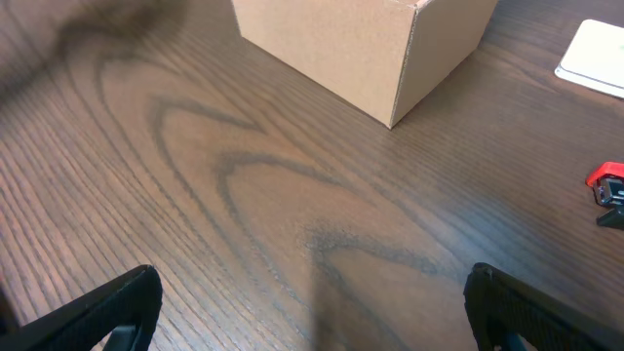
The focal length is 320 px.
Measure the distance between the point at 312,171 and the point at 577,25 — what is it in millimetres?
302

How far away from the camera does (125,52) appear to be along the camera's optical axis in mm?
329

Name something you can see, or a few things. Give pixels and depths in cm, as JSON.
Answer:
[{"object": "stapler", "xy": [608, 185], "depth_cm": 19.6}]

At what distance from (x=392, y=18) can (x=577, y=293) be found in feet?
0.621

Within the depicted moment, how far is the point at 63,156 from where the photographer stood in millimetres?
259

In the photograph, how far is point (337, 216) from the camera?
214 mm

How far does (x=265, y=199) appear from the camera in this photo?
0.737ft

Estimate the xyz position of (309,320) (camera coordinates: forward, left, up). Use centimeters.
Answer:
(18.1, 0.0, -8.4)

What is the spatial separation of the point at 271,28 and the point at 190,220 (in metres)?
0.177

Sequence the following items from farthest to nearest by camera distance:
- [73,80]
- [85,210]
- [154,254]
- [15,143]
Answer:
[73,80] → [15,143] → [85,210] → [154,254]

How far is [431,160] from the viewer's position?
0.233 meters

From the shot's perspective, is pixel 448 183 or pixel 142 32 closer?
pixel 448 183

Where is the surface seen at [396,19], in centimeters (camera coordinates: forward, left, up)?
(17.8, -4.9, 8.8)

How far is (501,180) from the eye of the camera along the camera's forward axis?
0.220m

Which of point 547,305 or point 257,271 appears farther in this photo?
point 257,271

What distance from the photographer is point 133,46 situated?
33.4 centimetres

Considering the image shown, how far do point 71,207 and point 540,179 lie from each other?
0.338m

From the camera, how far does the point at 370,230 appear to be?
8.16 inches
